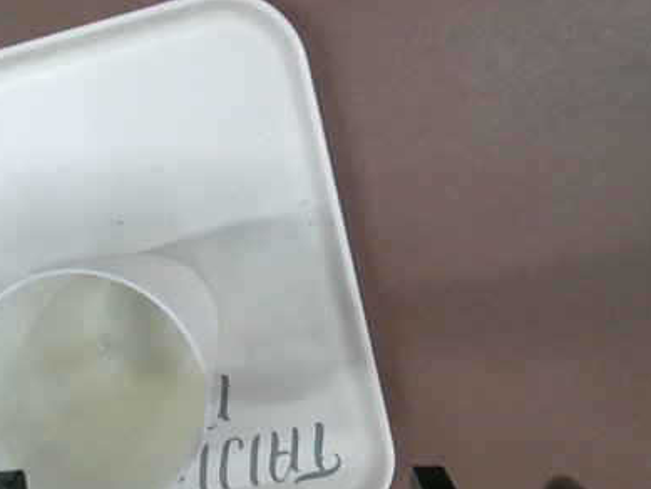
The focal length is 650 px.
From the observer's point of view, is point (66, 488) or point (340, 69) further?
point (340, 69)

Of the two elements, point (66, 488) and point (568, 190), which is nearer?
point (66, 488)

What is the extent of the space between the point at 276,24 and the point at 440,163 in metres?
0.083

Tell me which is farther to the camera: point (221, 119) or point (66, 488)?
point (221, 119)

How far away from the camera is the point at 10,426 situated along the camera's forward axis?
200mm

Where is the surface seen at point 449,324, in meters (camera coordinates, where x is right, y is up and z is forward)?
(0.050, -0.032, 0.270)

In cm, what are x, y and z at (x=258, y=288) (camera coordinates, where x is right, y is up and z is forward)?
(-2.8, -1.8, 26.4)

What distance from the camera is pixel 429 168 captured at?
26.0 cm

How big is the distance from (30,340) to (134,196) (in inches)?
2.76

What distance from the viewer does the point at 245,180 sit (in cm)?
25.7

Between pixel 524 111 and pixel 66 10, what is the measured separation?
184mm

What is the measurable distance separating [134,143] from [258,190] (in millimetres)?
53

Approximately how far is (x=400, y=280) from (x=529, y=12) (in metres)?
0.113

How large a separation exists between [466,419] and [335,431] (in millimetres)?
54

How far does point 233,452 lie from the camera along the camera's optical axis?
0.903 ft

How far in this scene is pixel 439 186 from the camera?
0.261 meters

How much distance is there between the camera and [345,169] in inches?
10.22

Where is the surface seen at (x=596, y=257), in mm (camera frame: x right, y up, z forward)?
(106, -5, 266)

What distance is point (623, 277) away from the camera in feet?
0.877

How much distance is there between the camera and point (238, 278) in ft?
0.865

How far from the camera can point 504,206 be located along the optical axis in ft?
0.861
